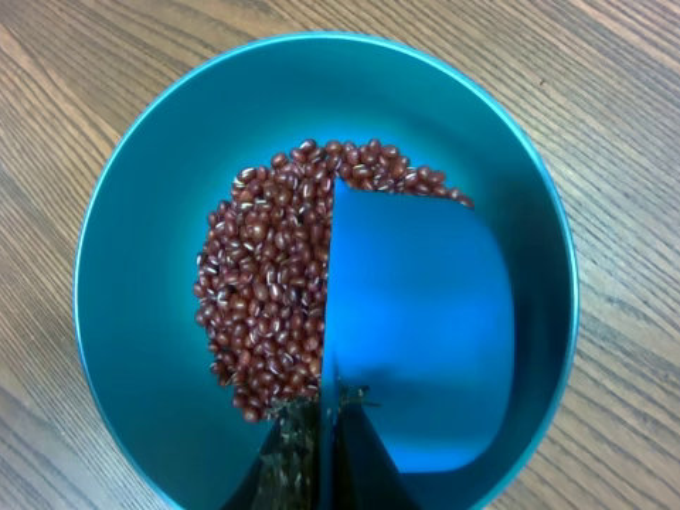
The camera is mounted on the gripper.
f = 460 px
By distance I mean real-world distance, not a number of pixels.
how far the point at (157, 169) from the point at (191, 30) 14.4 cm
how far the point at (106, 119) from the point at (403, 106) 20.8 cm
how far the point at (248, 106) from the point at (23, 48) 23.3 cm
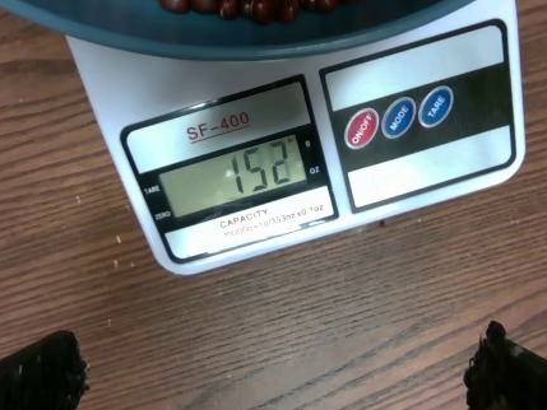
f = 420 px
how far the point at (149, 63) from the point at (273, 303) 11.1 cm
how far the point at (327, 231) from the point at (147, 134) 7.7 cm
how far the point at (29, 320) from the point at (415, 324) 17.3 cm
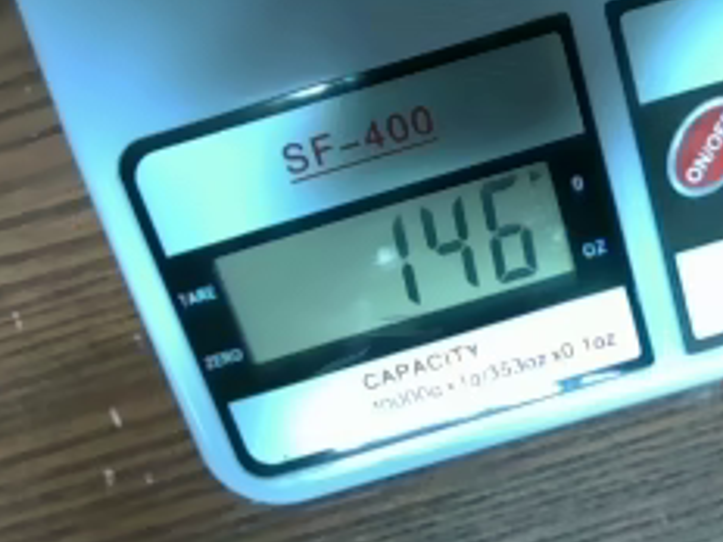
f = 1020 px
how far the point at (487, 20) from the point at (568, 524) 9.0 cm
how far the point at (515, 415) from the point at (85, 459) 7.7 cm
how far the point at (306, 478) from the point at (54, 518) 5.0 cm
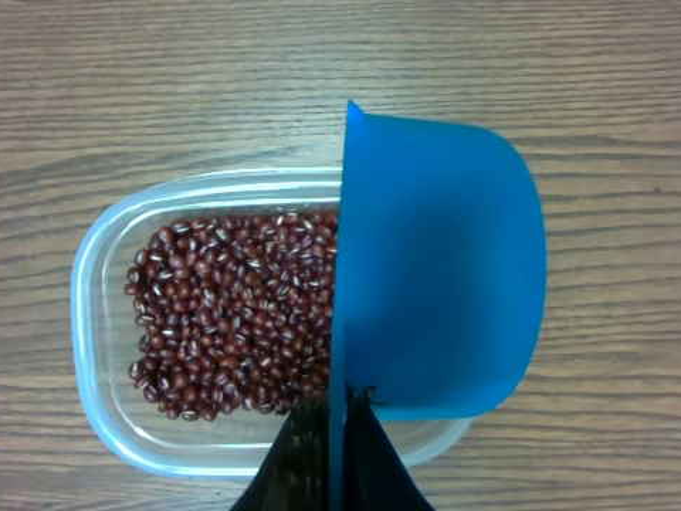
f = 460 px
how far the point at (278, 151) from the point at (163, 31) 8.6 cm
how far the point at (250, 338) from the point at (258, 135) 10.7 cm
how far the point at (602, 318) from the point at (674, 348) 4.5 cm
